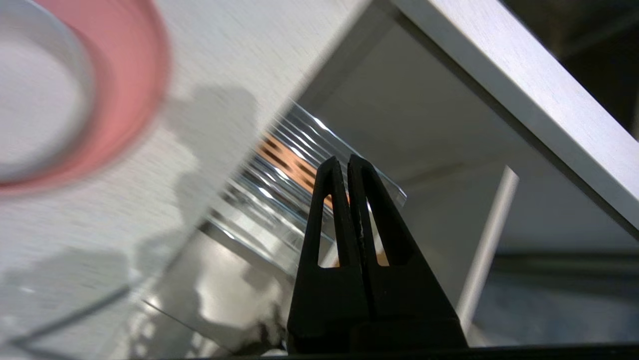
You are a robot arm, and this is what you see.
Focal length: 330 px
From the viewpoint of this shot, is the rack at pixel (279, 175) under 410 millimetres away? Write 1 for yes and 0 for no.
0
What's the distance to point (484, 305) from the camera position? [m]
around 0.921 metres
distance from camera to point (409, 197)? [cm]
around 80.8 centimetres
